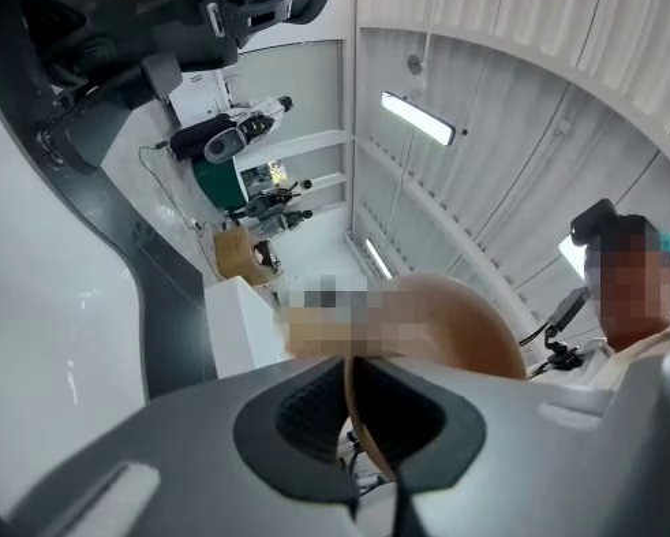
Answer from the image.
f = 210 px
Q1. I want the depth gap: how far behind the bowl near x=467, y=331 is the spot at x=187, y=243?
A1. 1.75 m.

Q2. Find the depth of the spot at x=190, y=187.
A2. 2.22 m.

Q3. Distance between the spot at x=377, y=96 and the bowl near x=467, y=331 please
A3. 3.57 m.

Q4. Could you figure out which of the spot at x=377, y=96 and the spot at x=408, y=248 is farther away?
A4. The spot at x=408, y=248.

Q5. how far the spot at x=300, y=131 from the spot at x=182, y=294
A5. 3.68 m.

